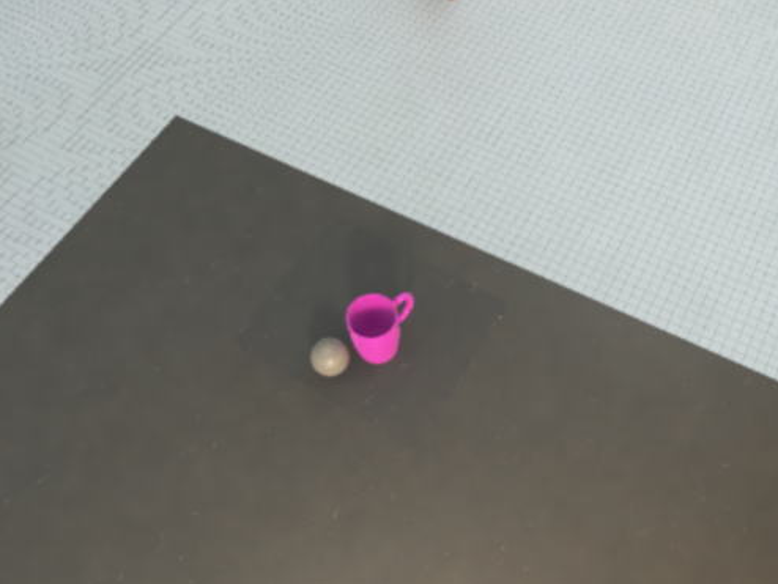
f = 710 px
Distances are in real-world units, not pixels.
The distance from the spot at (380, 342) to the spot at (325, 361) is 0.088 m.
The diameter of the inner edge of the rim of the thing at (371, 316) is 0.070 m.
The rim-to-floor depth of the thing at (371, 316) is 0.088 m.
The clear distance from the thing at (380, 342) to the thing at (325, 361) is 0.012 m.
